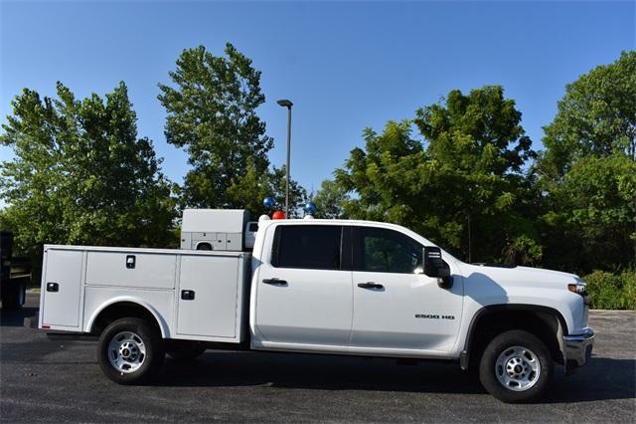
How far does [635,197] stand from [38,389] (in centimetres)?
2361

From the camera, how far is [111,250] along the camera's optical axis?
6.55 metres

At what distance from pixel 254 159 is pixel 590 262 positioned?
16720 mm

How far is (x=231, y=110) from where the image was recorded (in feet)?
95.3

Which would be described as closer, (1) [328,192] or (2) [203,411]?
(2) [203,411]

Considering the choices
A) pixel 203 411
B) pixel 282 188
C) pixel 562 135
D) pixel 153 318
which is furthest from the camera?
pixel 562 135

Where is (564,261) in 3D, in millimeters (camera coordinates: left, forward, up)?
(-10916, 24438, -2174)

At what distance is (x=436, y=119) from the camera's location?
2308cm

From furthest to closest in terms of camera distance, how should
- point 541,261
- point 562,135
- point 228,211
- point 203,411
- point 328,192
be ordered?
1. point 328,192
2. point 562,135
3. point 541,261
4. point 228,211
5. point 203,411

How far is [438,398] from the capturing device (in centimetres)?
621

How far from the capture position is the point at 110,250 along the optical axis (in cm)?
655

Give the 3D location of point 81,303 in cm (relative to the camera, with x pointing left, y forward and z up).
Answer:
(283, 662, -109)

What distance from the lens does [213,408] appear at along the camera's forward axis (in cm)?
570

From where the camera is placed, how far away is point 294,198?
95.9 ft

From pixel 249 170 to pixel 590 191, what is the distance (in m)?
15.5

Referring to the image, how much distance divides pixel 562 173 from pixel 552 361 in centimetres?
2833

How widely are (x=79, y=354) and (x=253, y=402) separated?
12.6ft

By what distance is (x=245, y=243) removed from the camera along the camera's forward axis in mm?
7445

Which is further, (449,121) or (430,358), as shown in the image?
(449,121)

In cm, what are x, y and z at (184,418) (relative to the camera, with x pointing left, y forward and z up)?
(129, 534, -199)

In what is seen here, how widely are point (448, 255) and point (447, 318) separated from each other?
2.41 feet

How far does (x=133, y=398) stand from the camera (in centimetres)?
598
